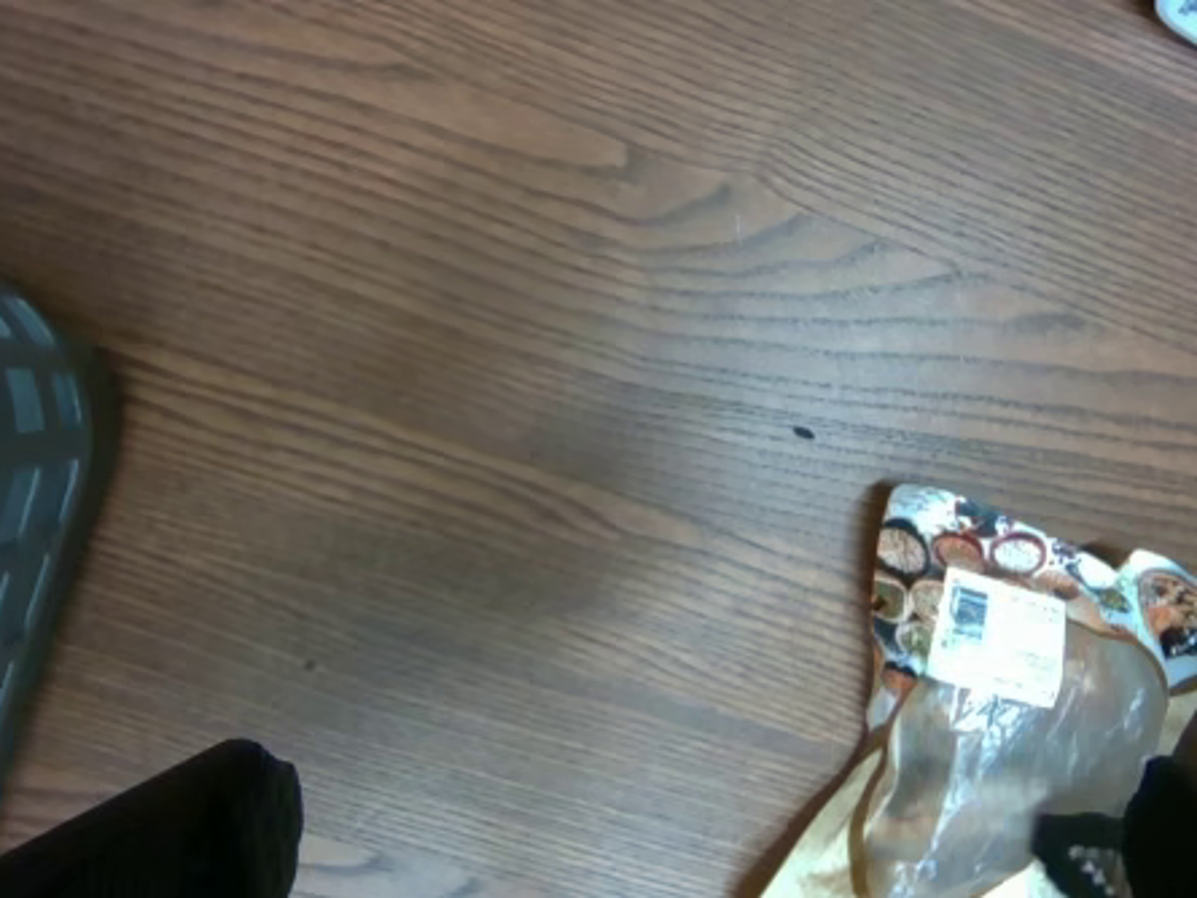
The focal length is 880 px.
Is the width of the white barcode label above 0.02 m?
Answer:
yes
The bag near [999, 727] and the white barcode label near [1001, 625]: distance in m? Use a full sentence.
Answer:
Measured in 3D, the distance from the bag to the white barcode label is 0.041 m.
